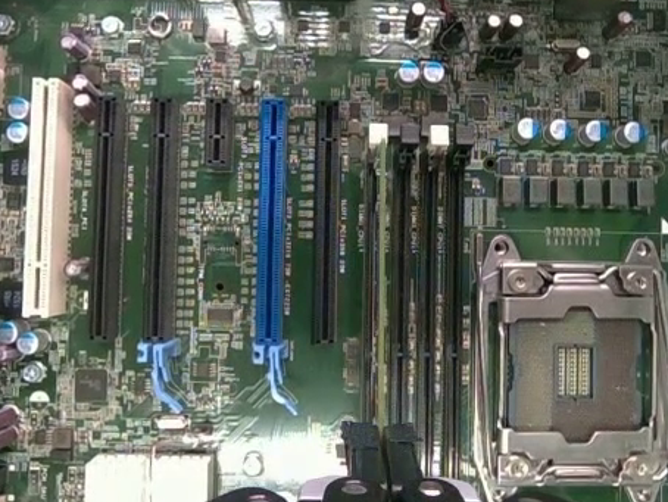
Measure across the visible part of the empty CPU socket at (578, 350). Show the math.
True size ≈ 8.3 cm
Endpoints: (575, 262), (584, 483)
Apparent size = sqrt((584 - 575)^2 + (483 - 262)^2) = 221 px
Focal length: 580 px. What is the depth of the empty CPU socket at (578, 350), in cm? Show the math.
Depth = focal length * true size / apparent size = 580 * 8.3 / 221 = 21.8 cm
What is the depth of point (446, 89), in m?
0.226
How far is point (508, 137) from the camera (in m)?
0.226
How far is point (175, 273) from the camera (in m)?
0.219
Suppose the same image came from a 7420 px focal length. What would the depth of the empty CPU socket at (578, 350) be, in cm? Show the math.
Depth = focal length * true size / apparent size = 7420 * 8.3 / 221 = 278.7 cm
